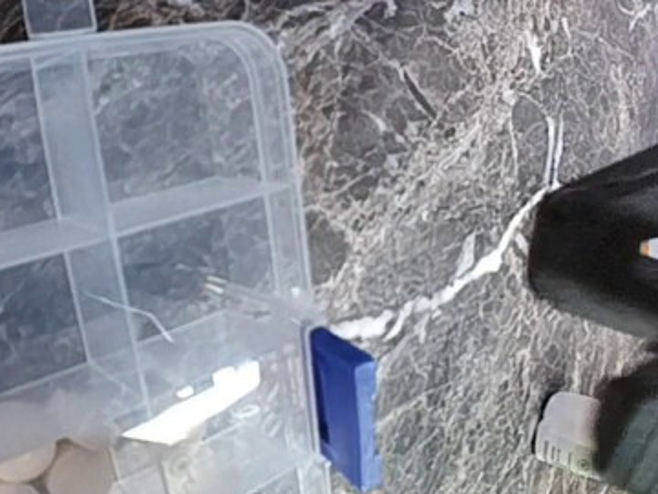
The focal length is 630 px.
1. Find the depth of the spot at <551, 427>.
About 23.0 centimeters
2. Please tell me the depth of the spot at <373, 472> as seen from the camera.
About 10.2 centimeters
3. I want to know how far the spot at <317, 330> is from the camera.
About 10.9 centimeters
4. From this vantage point, how far off is the spot at <176, 202>?
About 10.7 centimeters
